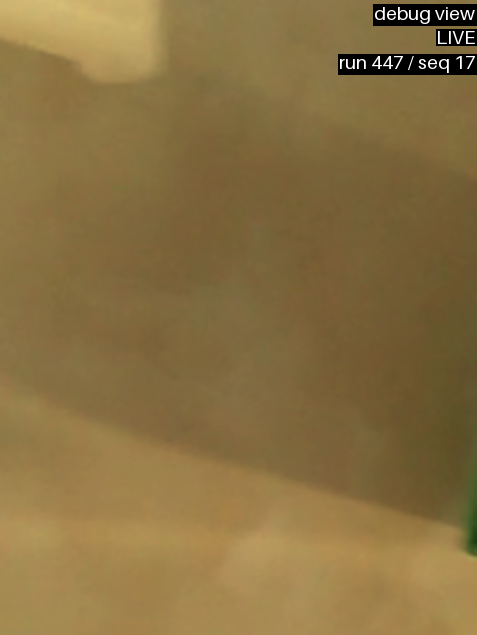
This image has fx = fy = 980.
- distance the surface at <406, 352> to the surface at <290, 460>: 18 millimetres
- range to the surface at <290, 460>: 108 millimetres
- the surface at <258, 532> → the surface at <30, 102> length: 53 millimetres
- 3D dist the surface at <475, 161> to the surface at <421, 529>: 42 millimetres
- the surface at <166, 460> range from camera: 107 millimetres
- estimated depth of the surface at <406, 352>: 109 millimetres
